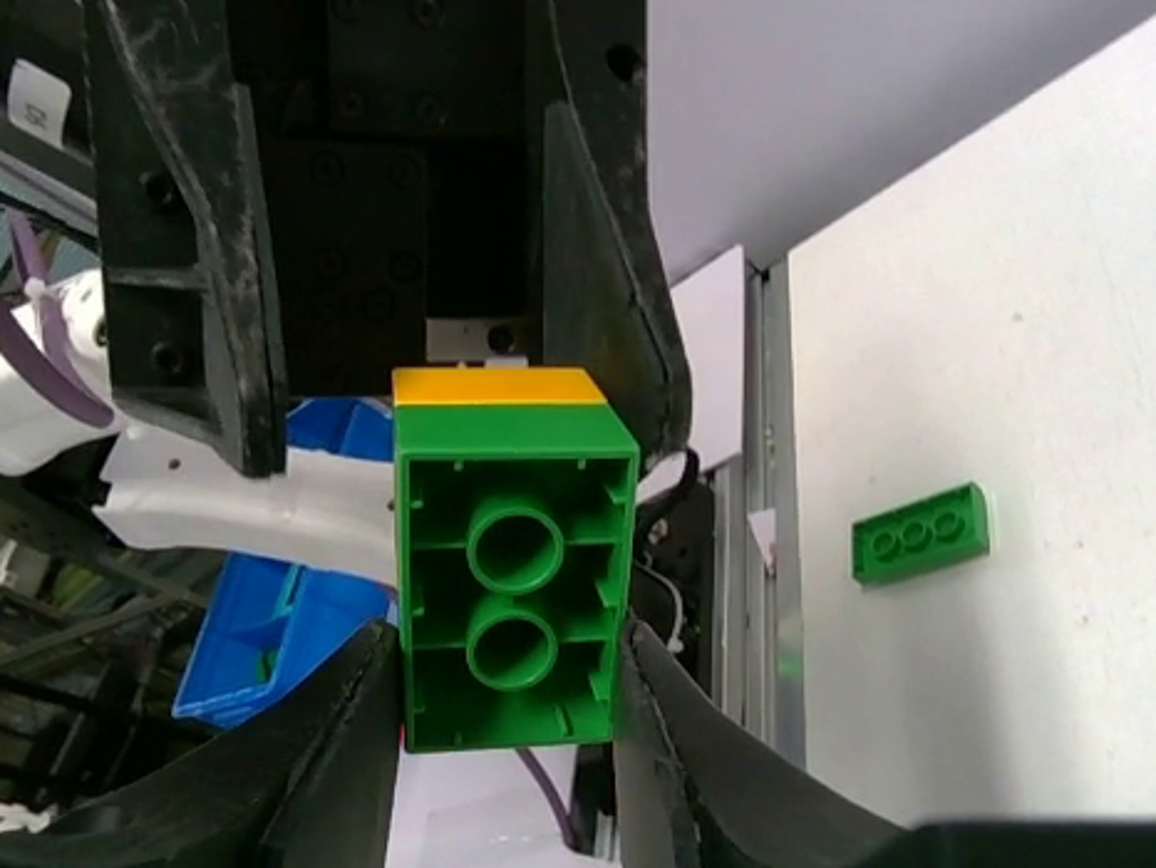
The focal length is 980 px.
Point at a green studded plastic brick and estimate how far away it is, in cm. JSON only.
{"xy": [936, 531], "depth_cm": 44.2}
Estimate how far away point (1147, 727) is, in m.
0.348
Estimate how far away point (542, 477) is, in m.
0.133
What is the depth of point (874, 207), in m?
0.605
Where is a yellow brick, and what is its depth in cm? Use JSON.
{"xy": [539, 383], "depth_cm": 14.5}
